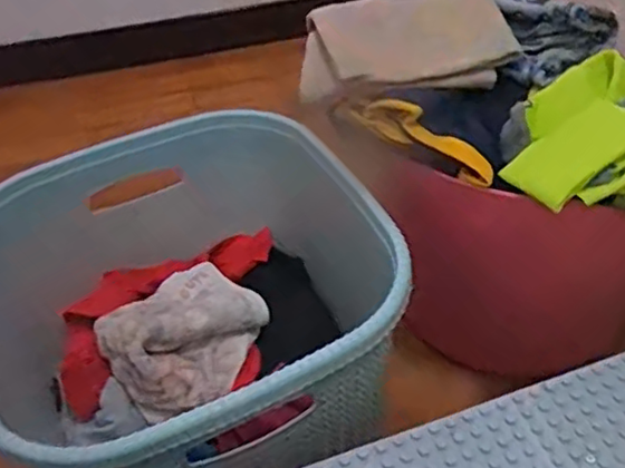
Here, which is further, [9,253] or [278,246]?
[278,246]

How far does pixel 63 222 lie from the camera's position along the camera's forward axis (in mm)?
812

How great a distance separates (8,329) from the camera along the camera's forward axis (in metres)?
0.827

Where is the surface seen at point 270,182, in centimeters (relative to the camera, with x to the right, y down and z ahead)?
(-5.4, -6.7, 93.7)

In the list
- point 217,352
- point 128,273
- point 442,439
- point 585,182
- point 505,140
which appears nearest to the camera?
point 442,439

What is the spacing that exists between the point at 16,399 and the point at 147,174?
31.4 cm

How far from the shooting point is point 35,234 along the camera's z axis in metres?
0.795

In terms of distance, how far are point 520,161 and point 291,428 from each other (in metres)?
0.356

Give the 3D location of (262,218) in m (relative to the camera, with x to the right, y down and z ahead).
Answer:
(-0.066, -0.020, 0.970)

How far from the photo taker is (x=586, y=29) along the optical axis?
2.569ft

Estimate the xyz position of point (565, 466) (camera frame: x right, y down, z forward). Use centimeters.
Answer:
(20.2, 18.7, 56.6)

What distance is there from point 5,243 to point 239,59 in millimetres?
1061

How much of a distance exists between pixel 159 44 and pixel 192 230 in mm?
839

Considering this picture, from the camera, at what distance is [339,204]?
961 millimetres

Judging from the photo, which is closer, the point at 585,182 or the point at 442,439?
the point at 442,439

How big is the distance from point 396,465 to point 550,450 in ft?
0.414

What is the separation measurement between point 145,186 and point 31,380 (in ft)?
0.885

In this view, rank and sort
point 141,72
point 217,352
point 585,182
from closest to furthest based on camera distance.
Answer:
1. point 585,182
2. point 217,352
3. point 141,72

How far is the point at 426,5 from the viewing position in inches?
34.76

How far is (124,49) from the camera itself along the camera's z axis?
5.362 feet

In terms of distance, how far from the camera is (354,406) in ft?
2.247

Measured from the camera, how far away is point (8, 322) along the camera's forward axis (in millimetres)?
824

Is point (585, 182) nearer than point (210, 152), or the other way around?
point (585, 182)
